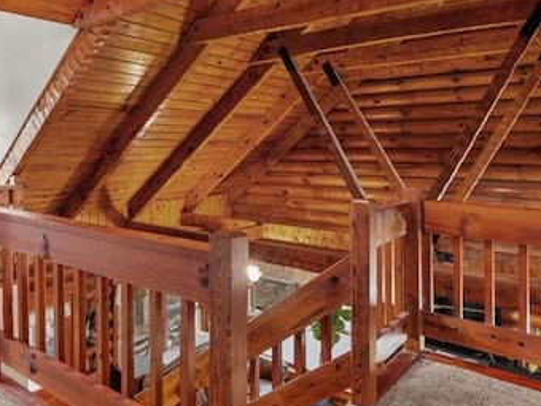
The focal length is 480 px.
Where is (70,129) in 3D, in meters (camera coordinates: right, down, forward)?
(-1.76, -0.64, 3.98)

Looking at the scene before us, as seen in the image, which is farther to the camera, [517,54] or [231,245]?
[517,54]

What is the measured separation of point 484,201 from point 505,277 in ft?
2.59

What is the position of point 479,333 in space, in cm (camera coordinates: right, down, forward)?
(103, 64, 277)

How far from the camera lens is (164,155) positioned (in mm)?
5280

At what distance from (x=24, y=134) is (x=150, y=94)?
1151mm

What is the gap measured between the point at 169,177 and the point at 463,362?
3.61m

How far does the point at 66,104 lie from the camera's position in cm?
360

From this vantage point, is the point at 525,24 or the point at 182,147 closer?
the point at 525,24

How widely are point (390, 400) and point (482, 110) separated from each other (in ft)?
7.90

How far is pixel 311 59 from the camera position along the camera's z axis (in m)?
4.97

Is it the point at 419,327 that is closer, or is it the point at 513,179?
the point at 419,327

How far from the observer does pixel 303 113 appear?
5858 millimetres

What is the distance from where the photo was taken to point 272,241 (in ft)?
20.8

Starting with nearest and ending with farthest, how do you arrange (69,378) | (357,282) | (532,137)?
1. (69,378)
2. (357,282)
3. (532,137)

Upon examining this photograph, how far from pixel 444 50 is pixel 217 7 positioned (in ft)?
6.24

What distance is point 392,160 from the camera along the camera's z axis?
5.77 m

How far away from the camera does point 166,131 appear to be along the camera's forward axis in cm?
483

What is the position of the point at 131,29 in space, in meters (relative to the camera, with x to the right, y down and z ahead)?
(-1.03, -1.28, 3.35)

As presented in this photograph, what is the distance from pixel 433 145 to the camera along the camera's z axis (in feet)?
18.0

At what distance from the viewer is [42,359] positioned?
2027mm

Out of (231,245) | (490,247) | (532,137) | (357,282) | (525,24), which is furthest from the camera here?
(532,137)

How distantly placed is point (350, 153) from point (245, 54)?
2006 mm
